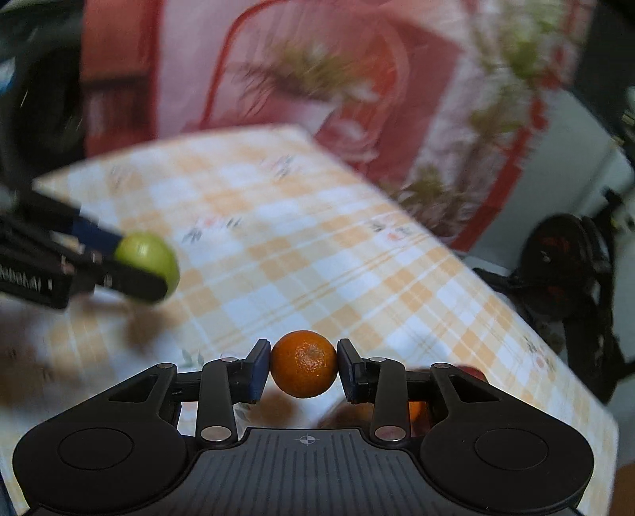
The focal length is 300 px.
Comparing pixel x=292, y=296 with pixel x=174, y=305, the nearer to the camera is pixel x=174, y=305.
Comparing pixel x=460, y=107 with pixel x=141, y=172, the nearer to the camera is pixel x=141, y=172.
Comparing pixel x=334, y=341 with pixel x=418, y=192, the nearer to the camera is pixel x=334, y=341.
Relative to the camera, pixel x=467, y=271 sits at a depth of 37.3 cm.
